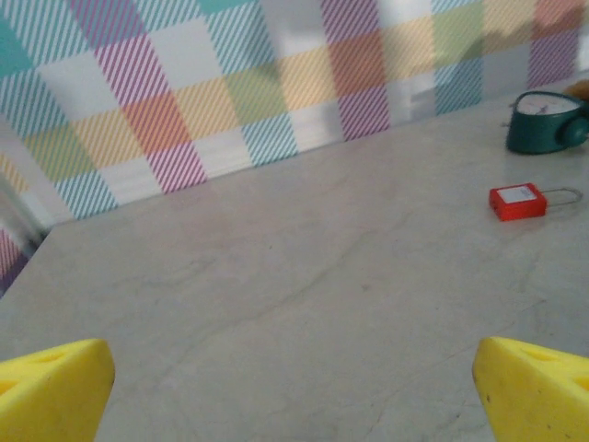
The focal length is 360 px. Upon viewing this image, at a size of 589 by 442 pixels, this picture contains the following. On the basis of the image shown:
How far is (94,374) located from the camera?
0.09 m

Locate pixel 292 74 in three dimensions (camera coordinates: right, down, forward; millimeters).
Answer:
(5, -244, 595)

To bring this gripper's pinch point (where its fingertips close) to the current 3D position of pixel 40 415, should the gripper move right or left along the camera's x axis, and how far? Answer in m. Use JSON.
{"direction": "left", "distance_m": 0.048}

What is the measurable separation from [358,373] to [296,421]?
62mm

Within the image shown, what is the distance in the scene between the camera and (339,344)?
0.32m

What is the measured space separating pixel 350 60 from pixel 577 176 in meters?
0.36

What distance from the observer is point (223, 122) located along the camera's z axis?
0.62 metres

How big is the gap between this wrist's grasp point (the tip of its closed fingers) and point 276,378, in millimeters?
238

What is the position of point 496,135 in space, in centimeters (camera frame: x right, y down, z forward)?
(31.5, -13.1, 54.5)

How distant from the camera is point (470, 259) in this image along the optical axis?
0.36 metres

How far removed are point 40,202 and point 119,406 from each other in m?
0.49

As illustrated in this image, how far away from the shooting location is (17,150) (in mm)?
596

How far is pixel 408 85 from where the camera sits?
0.63 m

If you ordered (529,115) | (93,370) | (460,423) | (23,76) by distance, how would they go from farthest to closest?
(23,76) > (529,115) > (460,423) > (93,370)

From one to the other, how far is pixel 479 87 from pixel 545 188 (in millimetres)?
307

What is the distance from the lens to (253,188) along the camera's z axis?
1.970 feet

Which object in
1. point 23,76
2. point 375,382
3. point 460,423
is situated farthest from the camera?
point 23,76

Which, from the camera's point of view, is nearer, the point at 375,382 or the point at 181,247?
the point at 375,382

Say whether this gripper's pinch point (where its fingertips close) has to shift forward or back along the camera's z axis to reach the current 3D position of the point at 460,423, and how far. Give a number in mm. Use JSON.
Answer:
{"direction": "forward", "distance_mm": 155}

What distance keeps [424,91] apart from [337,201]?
0.976 ft

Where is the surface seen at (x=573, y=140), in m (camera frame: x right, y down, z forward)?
(0.357, -0.103, 0.449)

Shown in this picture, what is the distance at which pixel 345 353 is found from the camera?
31.3cm

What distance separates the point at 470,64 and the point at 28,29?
69.9 cm

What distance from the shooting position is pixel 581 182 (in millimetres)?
414

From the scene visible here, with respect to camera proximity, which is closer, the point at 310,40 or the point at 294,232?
the point at 294,232

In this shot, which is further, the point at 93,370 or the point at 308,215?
the point at 308,215

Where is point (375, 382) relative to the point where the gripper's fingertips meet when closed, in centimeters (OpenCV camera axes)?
(6.8, 9.2, 19.2)
